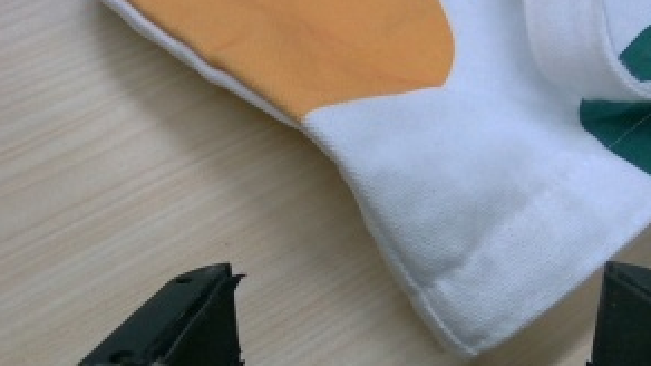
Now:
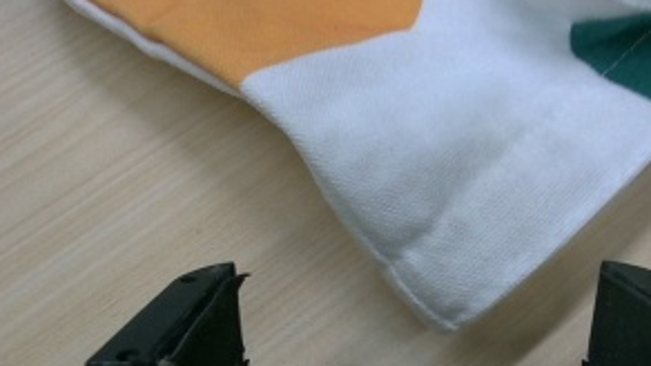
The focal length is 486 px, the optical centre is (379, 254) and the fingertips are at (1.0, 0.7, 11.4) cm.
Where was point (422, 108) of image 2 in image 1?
[457, 157]
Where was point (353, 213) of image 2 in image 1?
[394, 242]
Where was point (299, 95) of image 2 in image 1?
[354, 133]
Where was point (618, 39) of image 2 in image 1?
[620, 118]
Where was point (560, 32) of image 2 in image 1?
[571, 106]
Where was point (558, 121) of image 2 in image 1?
[572, 182]
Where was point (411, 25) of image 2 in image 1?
[443, 83]
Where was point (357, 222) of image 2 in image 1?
[397, 250]
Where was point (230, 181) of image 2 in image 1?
[262, 201]
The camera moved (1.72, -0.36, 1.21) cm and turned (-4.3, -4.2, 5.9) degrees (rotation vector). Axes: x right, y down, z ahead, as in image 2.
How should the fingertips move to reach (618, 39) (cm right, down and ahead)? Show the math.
Same point in image 1: (620, 118)
Lens distortion: small
Corrected for the turn = (620, 118) rotated by (4.3, 4.2, -5.9) degrees = (655, 43)
Parallax in x = 655 − 618 = 37 px
Pixels from centre = 655 − 379 = 276 px
Depth = (focal length × move right − pixels from centre × move ahead) ÷ parallax = (486 × 1.72 − 276 × 1.21) ÷ 37 = (835.92 − 333.96) ÷ 37 = 501.96 ÷ 37 = 13.6 cm
Right of the camera = (x − centre x) × depth ÷ focal length = (618 − 379) × 13.6 ÷ 486 = 6.7 cm
Down from the camera = (y − centre y) × depth ÷ focal length = (39 − 254) × 13.6 ÷ 486 = -6.0 cm
From the fingertips = (right, down, depth) − fingertips = (6.7, -6.0, 13.6) − (1.0, 0.7, 11.4) = (5.7, -6.7, 2.2) cm
If I closed now, would that point be between the fingertips? no
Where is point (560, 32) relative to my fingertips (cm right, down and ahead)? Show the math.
Same point in image 1: (571, 106)
Lens distortion: small
Corrected for the turn = (571, 106) rotated by (4.3, 4.2, -5.9) degrees = (600, 37)
Parallax in x = 600 − 560 = 40 px
Pixels from centre = 600 − 379 = 221 px
Depth = (focal length × move right − pixels from centre × move ahead) ÷ parallax = (486 × 1.72 − 221 × 1.21) ÷ 40 = (835.92 − 267.41) ÷ 40 = 568.51 ÷ 40 = 14.2 cm
Right of the camera = (x − centre x) × depth ÷ focal length = (560 − 379) × 14.2 ÷ 486 = 5.3 cm
Down from the camera = (y − centre y) × depth ÷ focal length = (32 − 254) × 14.2 ÷ 486 = -6.5 cm
From the fingertips = (right, down, depth) − fingertips = (5.3, -6.5, 14.2) − (1.0, 0.7, 11.4) = (4.3, -7.2, 2.8) cm
If I closed now, would that point be between the fingertips? no
